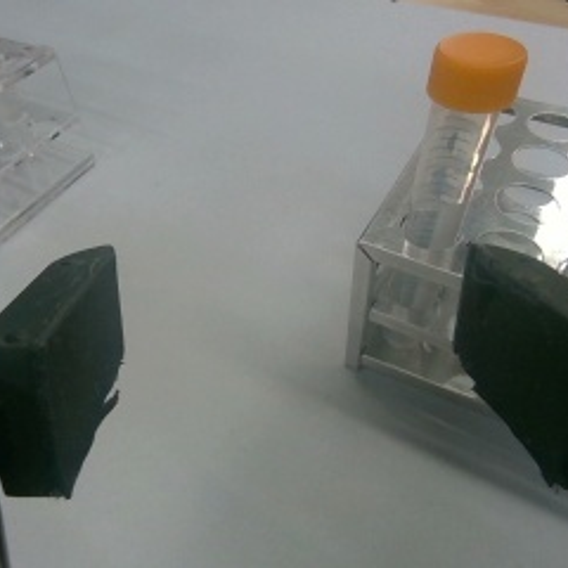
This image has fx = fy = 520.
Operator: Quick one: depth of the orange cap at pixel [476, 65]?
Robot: Maybe 11.4 cm.
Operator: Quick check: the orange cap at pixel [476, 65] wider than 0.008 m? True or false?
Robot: true
